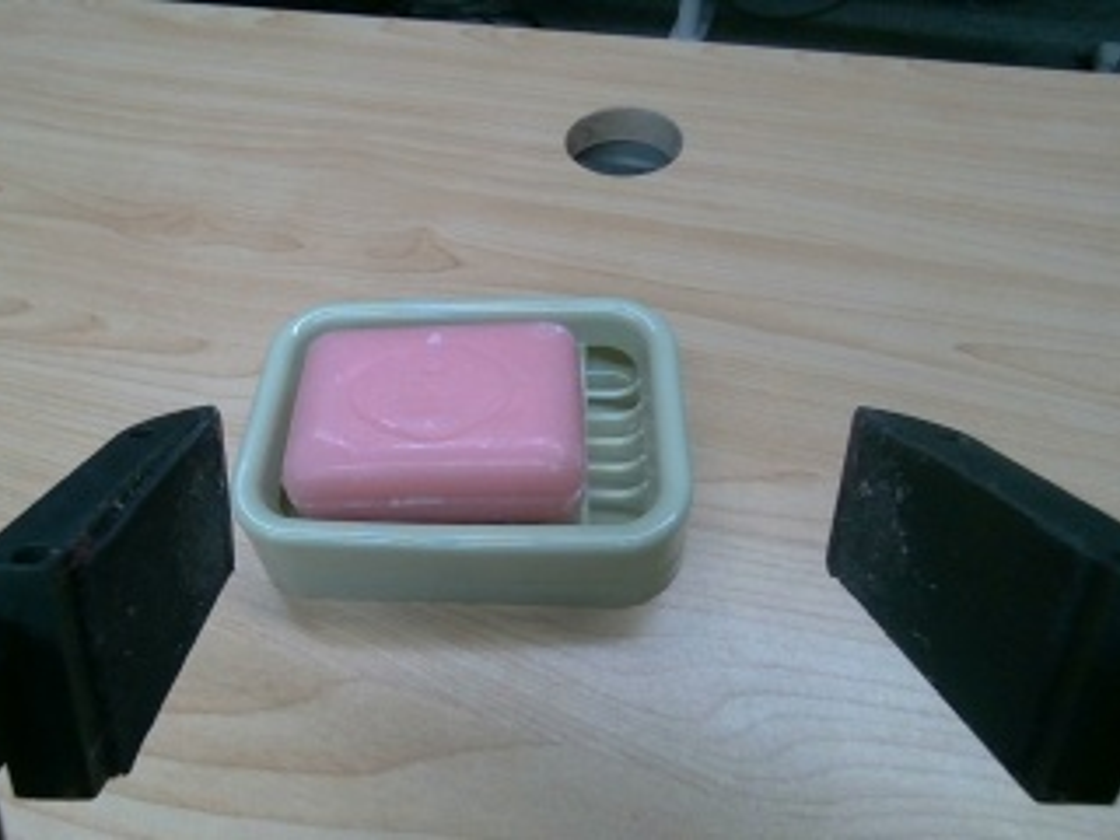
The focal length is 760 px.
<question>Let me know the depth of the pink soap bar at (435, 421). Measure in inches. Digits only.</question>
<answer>7.7</answer>
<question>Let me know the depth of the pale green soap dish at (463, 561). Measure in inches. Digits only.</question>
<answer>7.6</answer>
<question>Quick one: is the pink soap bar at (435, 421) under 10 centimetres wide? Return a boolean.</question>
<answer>true</answer>
